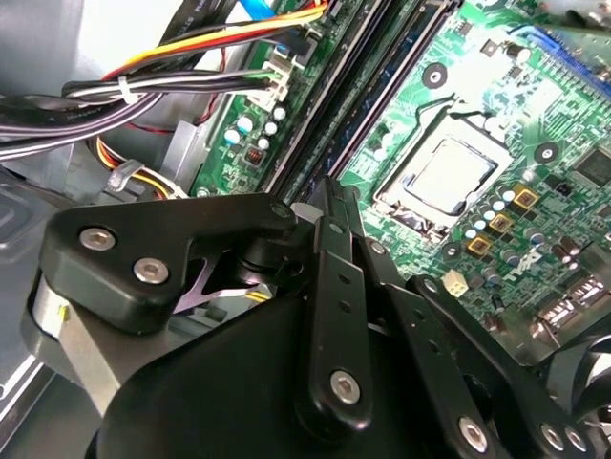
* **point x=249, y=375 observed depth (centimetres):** 6.5
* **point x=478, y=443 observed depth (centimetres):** 6.3
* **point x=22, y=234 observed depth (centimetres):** 15.1
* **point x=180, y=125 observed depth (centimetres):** 20.6
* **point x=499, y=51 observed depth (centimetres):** 17.3
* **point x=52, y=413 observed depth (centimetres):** 19.1
